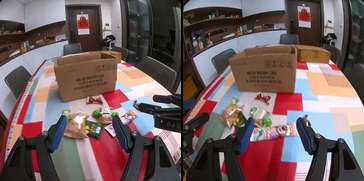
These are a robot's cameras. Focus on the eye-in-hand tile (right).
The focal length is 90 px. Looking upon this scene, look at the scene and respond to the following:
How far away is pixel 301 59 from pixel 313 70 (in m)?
0.134

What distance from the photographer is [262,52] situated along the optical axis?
0.361m

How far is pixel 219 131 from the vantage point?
21.4cm

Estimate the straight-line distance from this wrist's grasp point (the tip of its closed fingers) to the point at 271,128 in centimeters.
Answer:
9.7

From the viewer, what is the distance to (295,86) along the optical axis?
34.6 cm

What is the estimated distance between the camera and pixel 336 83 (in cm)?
33.9

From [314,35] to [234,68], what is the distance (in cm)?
243.8

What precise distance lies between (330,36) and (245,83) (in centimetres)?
223.3

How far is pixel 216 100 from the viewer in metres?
0.329

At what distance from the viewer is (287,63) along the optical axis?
23.4cm

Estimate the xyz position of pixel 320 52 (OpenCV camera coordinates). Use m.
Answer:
(0.313, -0.266, 0.476)

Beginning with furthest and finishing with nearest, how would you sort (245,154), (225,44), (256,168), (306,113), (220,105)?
(225,44) → (220,105) → (306,113) → (245,154) → (256,168)

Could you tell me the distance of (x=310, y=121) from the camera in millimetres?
220

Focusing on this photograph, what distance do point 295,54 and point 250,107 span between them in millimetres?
219

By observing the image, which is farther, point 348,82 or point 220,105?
point 348,82

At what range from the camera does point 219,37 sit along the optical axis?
4.133 ft

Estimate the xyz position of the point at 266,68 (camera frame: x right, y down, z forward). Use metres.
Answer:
(-0.020, -0.067, 0.258)

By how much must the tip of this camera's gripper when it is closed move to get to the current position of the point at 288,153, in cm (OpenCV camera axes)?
(3.2, 10.2, 3.3)

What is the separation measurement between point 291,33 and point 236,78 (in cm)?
229.6

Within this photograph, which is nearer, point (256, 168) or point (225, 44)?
point (256, 168)

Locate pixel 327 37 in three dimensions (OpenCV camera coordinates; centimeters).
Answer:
(129.0, -133.0, 148.8)

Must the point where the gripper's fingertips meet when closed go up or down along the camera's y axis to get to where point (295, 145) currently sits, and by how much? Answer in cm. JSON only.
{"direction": "down", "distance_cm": 8.8}

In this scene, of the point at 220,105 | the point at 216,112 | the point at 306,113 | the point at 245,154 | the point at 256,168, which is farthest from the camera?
the point at 220,105

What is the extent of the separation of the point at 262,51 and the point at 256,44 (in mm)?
1836

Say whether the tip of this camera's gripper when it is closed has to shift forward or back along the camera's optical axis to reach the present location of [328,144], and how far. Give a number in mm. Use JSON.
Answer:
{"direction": "back", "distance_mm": 70}

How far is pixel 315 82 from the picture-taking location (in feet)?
1.175

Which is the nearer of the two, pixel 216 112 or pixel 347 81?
pixel 216 112
